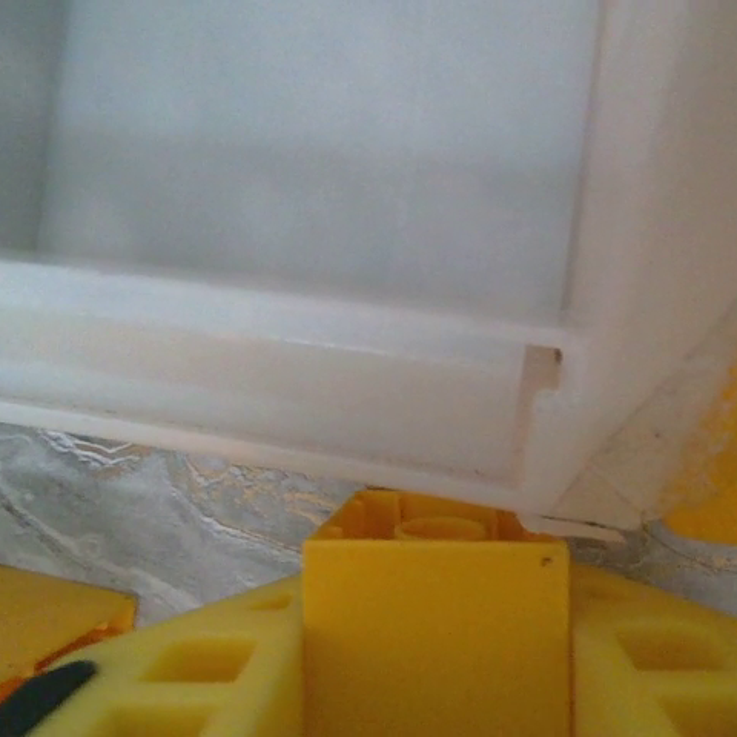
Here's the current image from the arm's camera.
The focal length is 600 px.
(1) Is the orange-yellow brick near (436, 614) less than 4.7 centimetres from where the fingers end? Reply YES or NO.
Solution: YES.
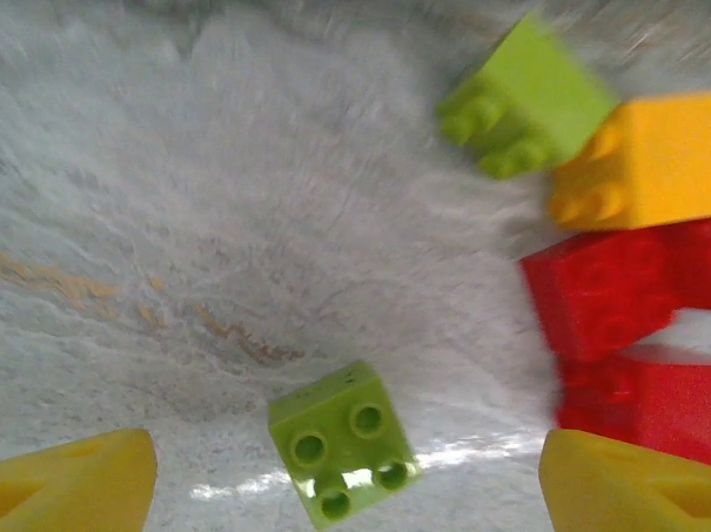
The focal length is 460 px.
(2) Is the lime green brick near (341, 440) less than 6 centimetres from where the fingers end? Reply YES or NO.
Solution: YES.
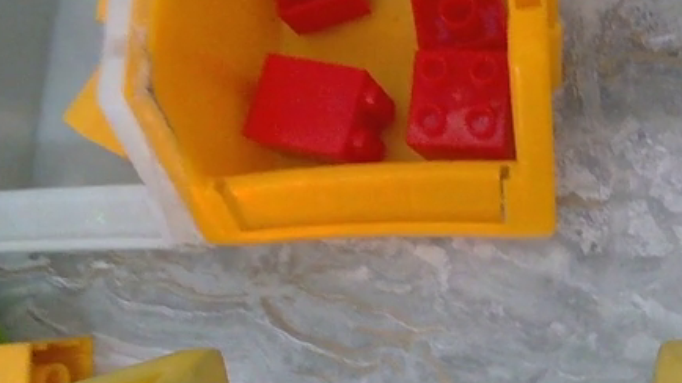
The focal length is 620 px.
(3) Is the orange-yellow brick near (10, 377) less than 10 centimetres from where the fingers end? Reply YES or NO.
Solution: NO.
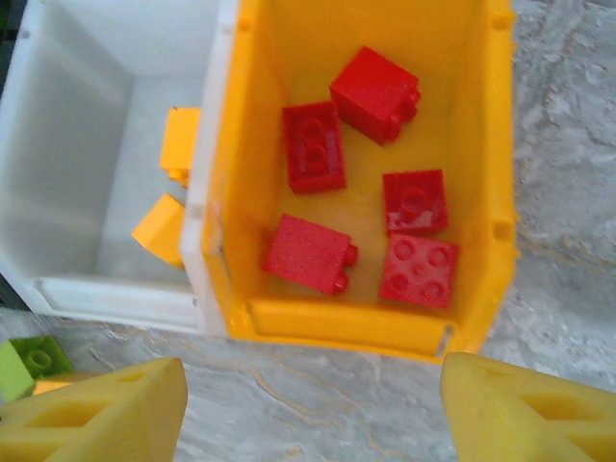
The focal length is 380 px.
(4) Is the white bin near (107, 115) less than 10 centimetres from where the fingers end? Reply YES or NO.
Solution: NO.
